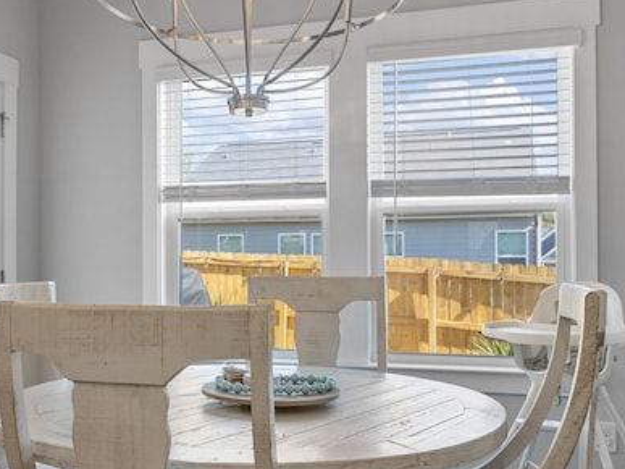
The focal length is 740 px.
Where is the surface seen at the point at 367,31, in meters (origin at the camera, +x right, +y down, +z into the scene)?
(0.25, -0.93, 3.42)

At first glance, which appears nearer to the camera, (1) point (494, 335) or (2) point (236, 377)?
(2) point (236, 377)

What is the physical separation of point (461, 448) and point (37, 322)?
86 cm

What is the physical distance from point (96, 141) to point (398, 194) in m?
1.60

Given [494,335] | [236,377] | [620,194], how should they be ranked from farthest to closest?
[620,194] → [494,335] → [236,377]

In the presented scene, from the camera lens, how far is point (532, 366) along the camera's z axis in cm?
267

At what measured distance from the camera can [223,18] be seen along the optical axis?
3611 mm

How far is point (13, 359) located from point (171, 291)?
7.94ft

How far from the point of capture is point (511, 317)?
130 inches

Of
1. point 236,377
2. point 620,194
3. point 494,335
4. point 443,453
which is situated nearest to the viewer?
point 443,453

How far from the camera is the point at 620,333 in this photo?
95.8 inches

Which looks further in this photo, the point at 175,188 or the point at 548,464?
the point at 175,188

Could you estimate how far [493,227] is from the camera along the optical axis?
10.9ft

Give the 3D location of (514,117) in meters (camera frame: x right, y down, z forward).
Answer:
(0.88, -0.51, 3.31)

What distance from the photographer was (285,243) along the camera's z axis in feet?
11.7

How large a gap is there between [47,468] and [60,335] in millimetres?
1018

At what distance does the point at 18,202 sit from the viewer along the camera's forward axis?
369 cm

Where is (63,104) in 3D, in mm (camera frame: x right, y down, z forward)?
(-1322, -691, 3848)

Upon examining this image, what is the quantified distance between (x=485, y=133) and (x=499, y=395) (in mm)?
1151

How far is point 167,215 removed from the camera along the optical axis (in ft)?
12.1

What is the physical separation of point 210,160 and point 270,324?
2.62 meters

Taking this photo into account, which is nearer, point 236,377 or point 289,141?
point 236,377

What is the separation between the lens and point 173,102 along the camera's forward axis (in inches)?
145
